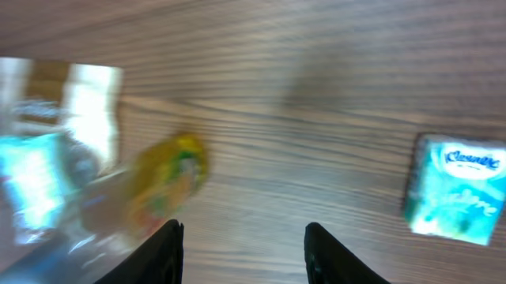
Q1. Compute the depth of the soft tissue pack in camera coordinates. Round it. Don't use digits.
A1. eighteen centimetres

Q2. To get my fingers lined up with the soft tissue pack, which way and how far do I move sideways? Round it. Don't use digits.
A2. right fourteen centimetres

